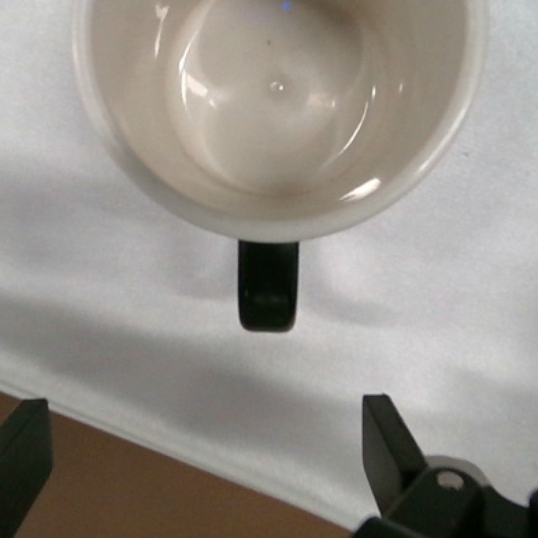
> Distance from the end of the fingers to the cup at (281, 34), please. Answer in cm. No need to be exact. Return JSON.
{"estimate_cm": 13}
